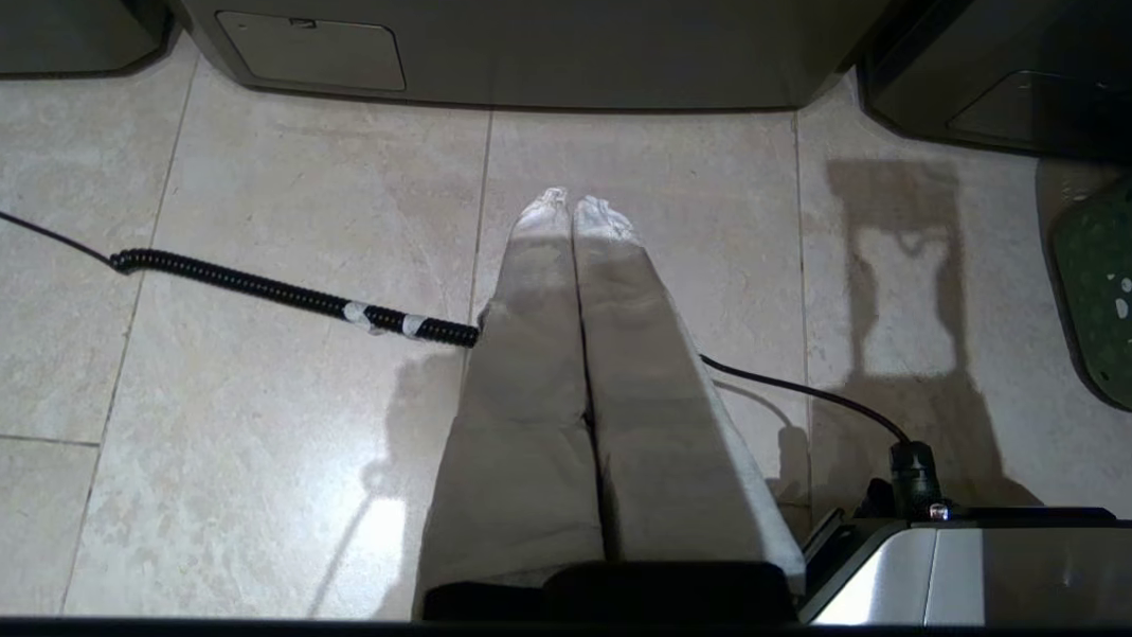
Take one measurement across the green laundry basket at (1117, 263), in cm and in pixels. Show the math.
Actual size ≈ 21.0 cm
Endpoints: (1117, 182), (1117, 405)
Size in pixels = 405 - 182 = 223 px
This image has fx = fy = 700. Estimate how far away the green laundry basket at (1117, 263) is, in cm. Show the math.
Depth = focal length * actual size / size in pixels = 700 * 21.0 / 223 = 65.9 cm
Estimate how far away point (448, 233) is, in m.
0.725
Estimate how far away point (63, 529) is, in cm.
64.9
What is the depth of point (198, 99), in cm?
76.4
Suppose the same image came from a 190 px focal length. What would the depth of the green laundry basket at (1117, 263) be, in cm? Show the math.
Depth = focal length * actual size / size in pixels = 190 * 21.0 / 223 = 17.9 cm
